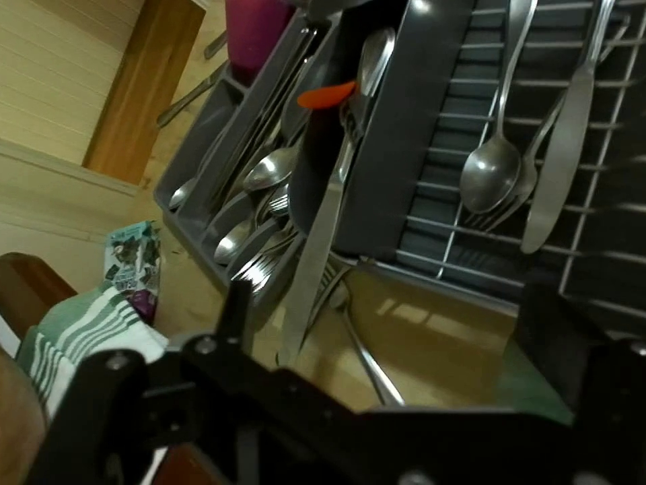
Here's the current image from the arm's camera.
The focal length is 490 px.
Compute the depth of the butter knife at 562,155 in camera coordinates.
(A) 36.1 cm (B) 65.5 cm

A

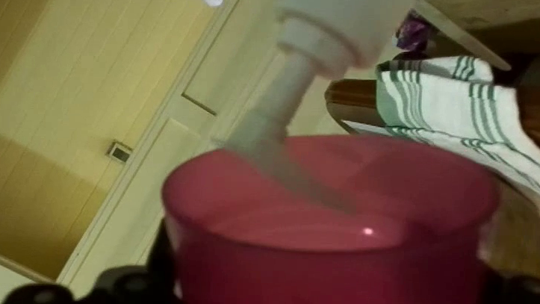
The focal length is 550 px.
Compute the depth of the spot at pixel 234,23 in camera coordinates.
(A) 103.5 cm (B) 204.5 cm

B

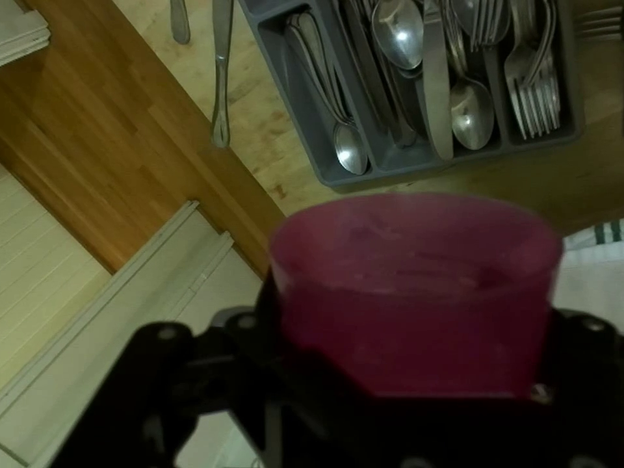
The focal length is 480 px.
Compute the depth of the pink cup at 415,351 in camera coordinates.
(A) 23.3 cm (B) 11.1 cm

B

